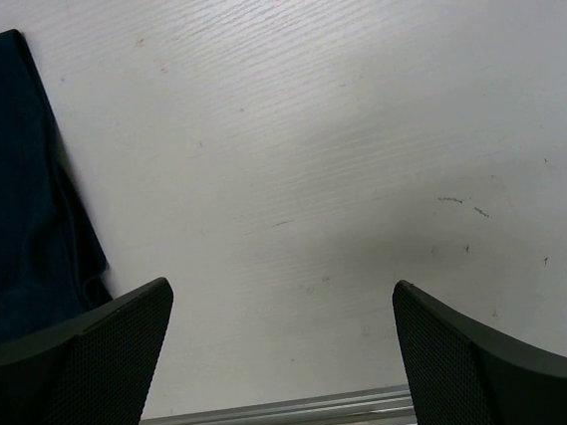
### how far ahead of the gripper tips is the cloth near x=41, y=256 along its axis
A) 106 mm
B) 62 mm
A

### Looking at the image, how far left or right of the fingertips is the cloth?
A) right by 200 mm
B) left by 200 mm
B

